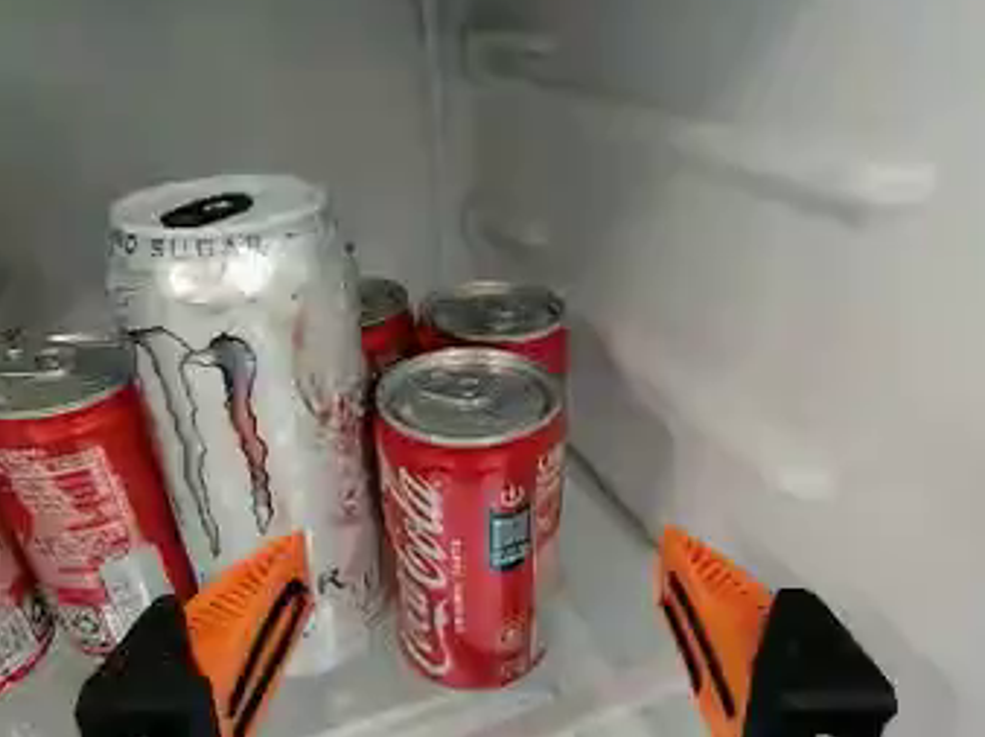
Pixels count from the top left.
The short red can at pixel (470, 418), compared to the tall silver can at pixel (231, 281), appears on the right side in the image.
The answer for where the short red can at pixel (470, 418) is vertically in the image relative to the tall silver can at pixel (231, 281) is down.
